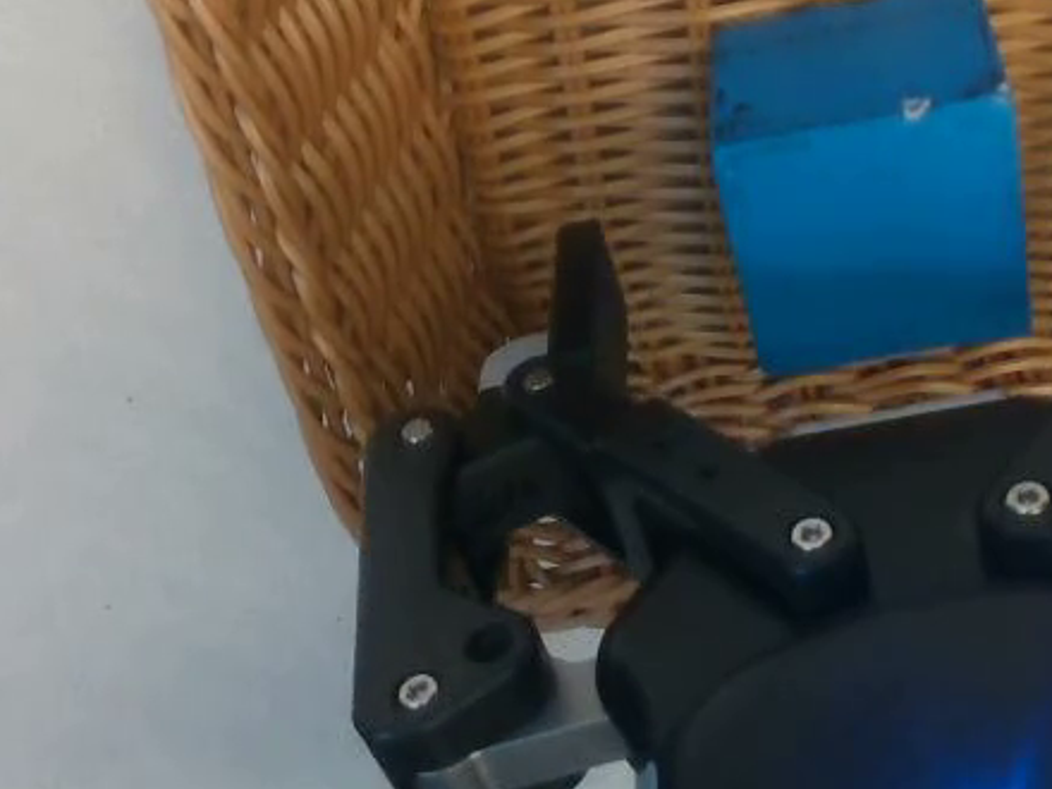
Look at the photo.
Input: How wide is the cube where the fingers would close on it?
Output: 4.7 cm
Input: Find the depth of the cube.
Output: 22.7 cm
